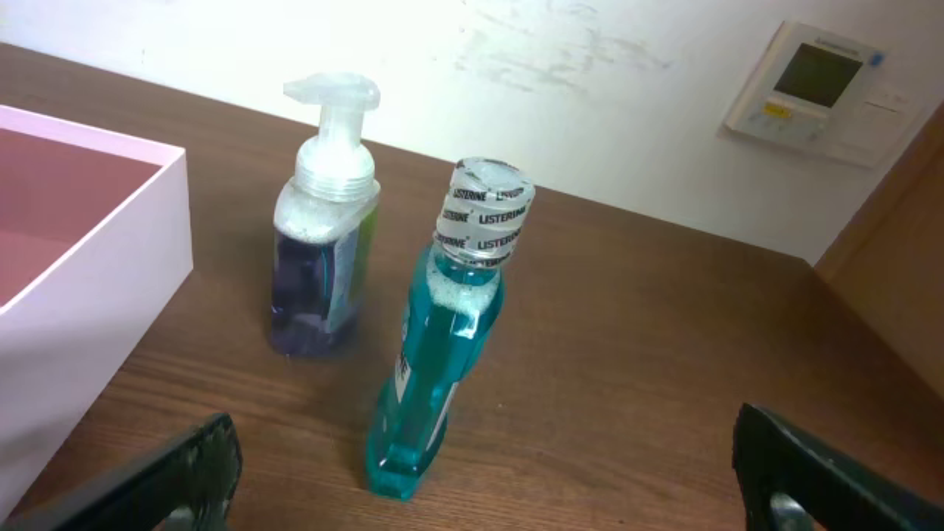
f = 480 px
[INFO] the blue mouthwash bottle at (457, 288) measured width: 3.5 cm.
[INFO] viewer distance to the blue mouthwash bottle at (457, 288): 18.6 cm.
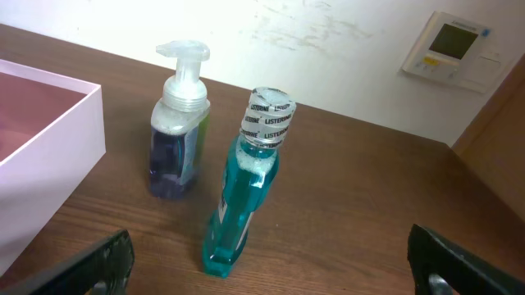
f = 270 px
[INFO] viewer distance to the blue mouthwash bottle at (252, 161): 18.5 cm.
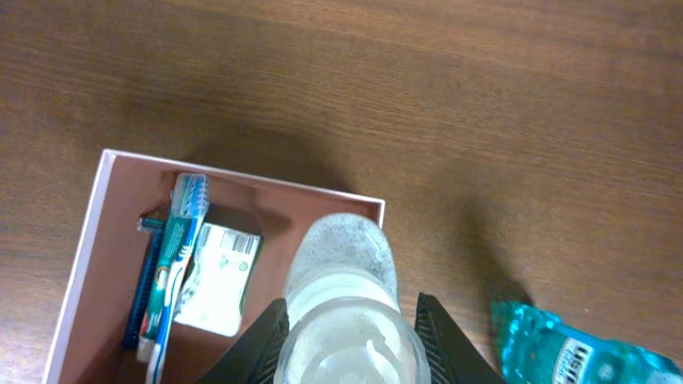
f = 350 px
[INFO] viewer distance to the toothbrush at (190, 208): 27.3 cm.
